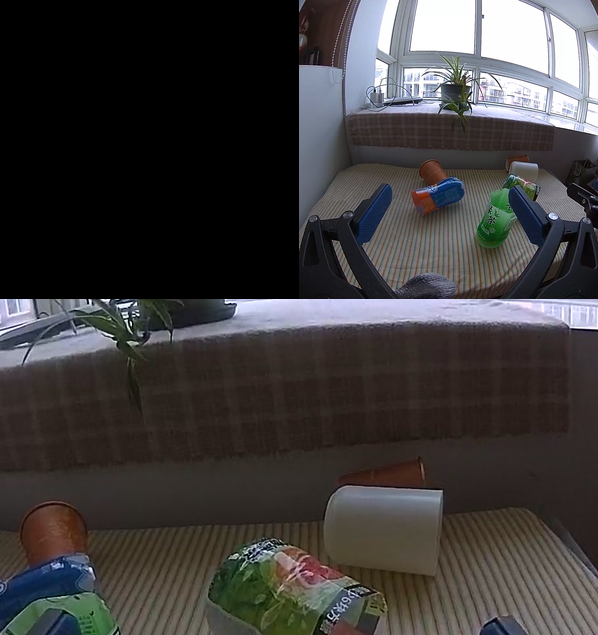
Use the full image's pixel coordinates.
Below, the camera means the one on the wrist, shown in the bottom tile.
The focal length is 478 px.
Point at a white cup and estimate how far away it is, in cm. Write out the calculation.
Location: (384, 528)
Opposite edges: (324, 521), (440, 533)
Size in pixels = sqrt((440 - 324)**2 + (533 - 521)**2) = 117 px
Real size ~ 9.8 cm
Depth = focal length * real size / size in pixels = 478 * 9.8 / 117 = 40.0 cm
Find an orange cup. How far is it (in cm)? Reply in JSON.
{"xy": [387, 472], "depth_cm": 45.2}
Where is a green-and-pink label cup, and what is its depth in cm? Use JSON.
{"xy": [299, 632], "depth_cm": 26.1}
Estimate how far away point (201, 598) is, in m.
0.40
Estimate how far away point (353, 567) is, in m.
0.41
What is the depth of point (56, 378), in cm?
49.7
